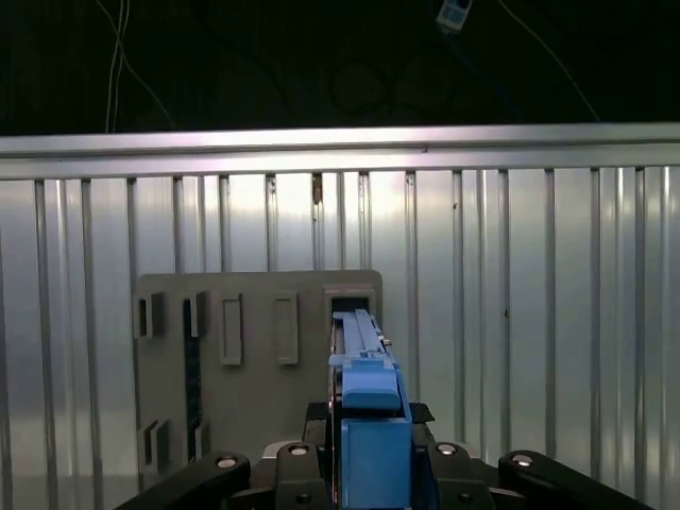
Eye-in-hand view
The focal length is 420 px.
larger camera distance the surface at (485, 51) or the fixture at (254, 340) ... surface at (485, 51)
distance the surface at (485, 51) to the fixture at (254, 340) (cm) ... 106
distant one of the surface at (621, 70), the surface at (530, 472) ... surface at (621, 70)
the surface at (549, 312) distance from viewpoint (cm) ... 37
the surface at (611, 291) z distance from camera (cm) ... 36
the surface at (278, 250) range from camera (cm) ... 36
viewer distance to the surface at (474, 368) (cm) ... 37
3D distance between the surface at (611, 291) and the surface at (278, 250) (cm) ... 29
